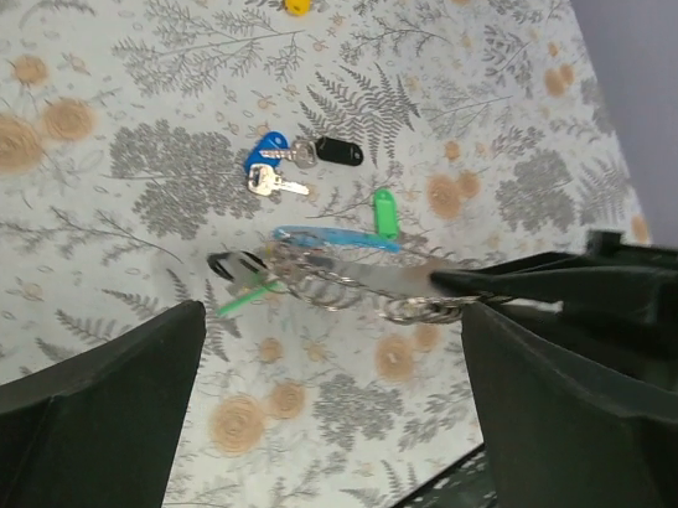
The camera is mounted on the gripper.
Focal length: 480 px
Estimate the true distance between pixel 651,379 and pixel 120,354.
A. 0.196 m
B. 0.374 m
A
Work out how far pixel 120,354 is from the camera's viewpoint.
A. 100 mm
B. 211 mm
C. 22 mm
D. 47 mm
A
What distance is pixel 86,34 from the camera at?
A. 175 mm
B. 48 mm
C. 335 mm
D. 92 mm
C
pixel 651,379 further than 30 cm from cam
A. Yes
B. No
B
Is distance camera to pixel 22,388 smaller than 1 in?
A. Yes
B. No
B
